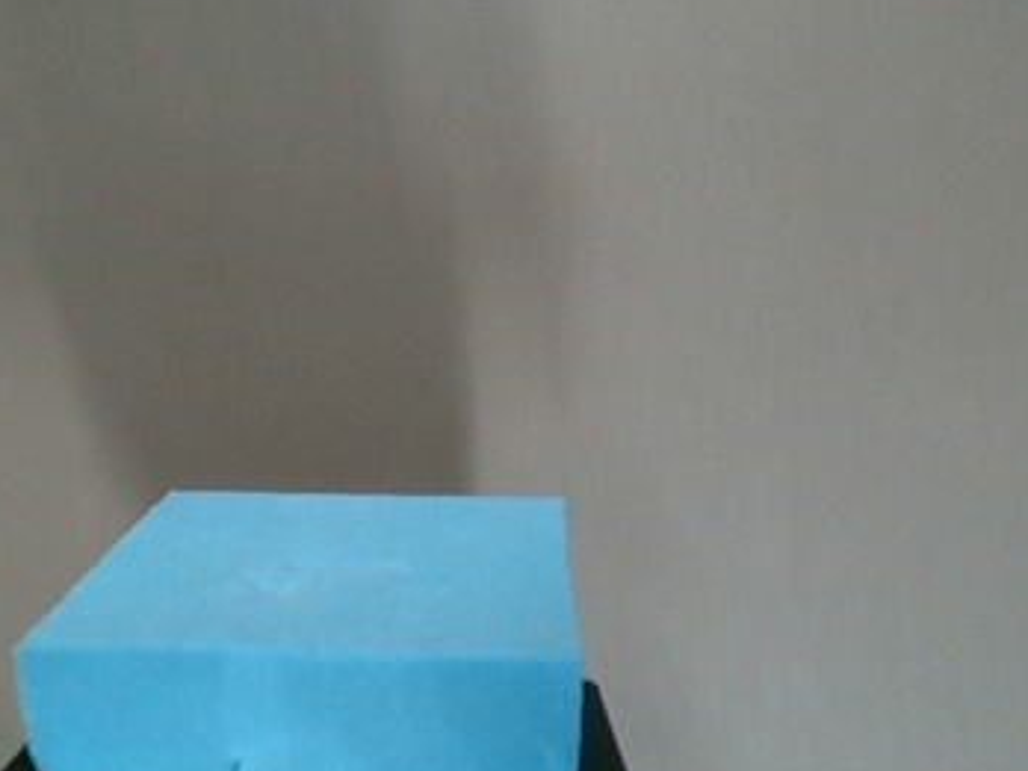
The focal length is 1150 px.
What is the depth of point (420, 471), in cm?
23.0
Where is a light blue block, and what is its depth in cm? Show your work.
Pixel: (299, 701)
Edge pixels: (39, 766), (574, 766)
Apparent size = 574 - 39 = 535 px
Real size ≈ 5.8 cm
Depth = focal length × real size / apparent size = 1150 × 5.8 / 535 = 12.5 cm
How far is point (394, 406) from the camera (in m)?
0.23
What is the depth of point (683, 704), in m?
0.23
